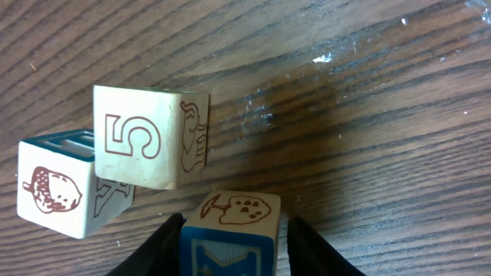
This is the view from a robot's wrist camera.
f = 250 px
Operator: Check the distance from my fingertips to the white acorn cube at column 70, row 202.
Robot: 62 millimetres.
